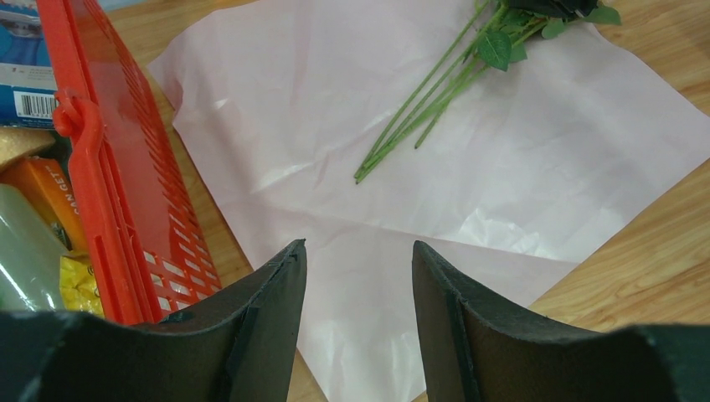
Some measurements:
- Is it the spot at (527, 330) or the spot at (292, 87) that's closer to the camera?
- The spot at (527, 330)
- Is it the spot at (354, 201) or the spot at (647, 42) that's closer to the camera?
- The spot at (354, 201)
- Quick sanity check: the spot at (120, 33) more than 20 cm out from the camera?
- Yes
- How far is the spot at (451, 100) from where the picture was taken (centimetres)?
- 45.8 cm
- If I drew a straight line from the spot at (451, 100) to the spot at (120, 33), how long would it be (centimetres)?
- 47.4 cm
